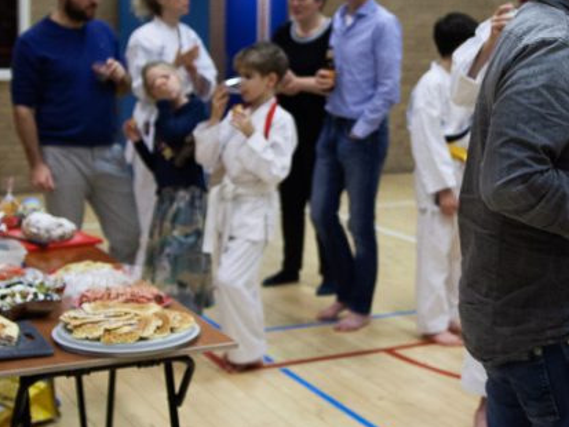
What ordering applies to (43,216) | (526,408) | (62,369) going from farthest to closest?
(43,216)
(62,369)
(526,408)

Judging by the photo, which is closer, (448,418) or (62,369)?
(62,369)

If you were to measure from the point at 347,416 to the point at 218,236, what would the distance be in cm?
106

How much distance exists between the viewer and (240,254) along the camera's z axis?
473 centimetres

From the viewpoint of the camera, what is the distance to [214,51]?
10722 millimetres

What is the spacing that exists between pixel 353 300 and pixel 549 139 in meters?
3.77

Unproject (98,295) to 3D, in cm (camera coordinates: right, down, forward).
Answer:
(-51, 22, 305)

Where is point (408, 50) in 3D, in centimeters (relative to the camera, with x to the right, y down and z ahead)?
(132, -174, 1126)

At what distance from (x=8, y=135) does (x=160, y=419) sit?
236 inches

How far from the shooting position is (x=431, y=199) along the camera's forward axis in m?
4.99

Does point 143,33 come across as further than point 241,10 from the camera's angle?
No

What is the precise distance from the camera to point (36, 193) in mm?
10050

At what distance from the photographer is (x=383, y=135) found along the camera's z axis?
5544 millimetres

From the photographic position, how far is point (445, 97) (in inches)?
192

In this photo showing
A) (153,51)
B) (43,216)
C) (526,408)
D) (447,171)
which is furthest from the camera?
(153,51)

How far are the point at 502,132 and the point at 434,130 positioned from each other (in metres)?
2.95

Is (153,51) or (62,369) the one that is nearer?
(62,369)

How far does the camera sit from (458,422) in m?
4.25

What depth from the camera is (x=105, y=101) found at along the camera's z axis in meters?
4.85

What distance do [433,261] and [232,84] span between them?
1.36 m

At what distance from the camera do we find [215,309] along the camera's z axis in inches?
204

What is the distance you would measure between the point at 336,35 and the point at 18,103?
5.89 ft

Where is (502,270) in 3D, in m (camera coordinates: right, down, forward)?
(0.42, 0.11, 2.05)
